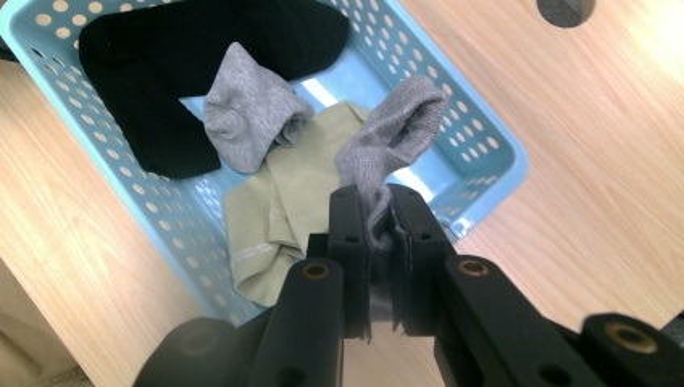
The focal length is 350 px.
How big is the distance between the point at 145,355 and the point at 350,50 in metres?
0.309

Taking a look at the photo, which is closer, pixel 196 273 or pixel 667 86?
pixel 196 273

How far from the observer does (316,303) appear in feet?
0.199

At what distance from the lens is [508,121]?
0.293m

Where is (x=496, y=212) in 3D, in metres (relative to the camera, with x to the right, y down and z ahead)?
(0.128, 0.016, 0.289)

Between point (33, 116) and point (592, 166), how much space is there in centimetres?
48.2

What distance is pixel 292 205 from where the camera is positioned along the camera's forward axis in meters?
0.276

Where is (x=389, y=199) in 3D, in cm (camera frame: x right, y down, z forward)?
(1.4, 0.2, 10.3)

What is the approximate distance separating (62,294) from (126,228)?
77 mm

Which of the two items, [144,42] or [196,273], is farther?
[144,42]

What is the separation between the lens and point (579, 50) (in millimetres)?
294

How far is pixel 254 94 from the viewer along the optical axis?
0.834 ft

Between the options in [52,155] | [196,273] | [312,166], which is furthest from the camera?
[52,155]

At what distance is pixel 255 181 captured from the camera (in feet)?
0.952

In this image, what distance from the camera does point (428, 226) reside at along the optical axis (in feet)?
0.275

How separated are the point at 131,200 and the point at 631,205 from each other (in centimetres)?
37.3

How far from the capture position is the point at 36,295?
0.295 metres
